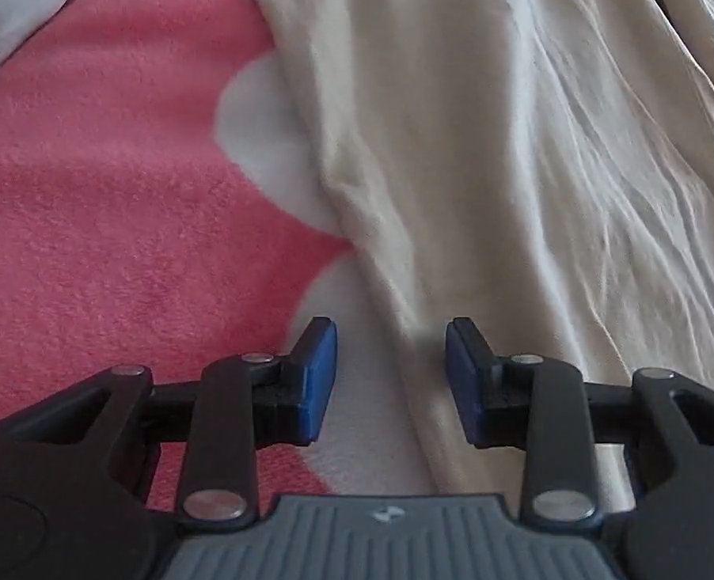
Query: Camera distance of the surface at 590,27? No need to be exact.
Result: The camera is 0.26 meters from the surface at 590,27.
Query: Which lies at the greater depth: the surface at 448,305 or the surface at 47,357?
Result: The more distant is the surface at 448,305.
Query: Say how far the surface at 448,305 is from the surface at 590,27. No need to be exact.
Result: It's about 0.18 meters.
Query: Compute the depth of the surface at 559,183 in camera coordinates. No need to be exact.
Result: The depth is 0.21 meters.
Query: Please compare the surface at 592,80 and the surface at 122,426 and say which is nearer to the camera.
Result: The surface at 122,426 is the nearer one.
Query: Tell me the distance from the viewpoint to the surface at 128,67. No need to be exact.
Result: The surface at 128,67 sits about 0.18 meters away.
